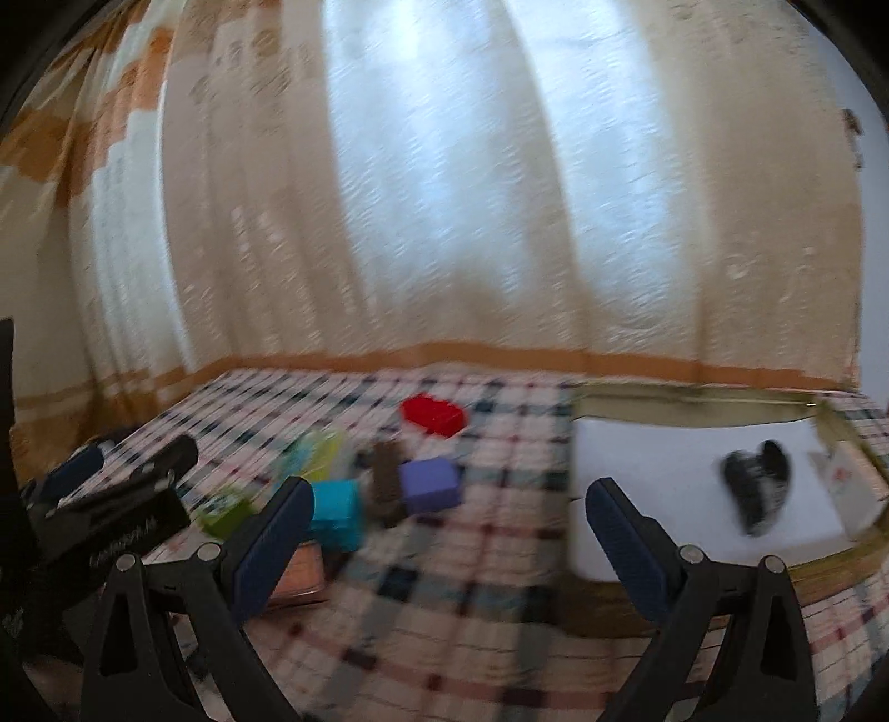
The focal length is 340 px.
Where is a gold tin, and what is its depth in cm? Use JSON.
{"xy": [694, 396], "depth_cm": 25.0}
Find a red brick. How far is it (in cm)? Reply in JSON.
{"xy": [434, 414], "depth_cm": 32.5}
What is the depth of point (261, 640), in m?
0.130
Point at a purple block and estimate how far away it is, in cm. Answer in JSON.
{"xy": [430, 485], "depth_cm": 23.0}
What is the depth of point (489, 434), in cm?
31.5
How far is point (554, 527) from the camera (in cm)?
20.4
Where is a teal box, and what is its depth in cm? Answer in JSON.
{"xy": [336, 513], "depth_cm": 19.2}
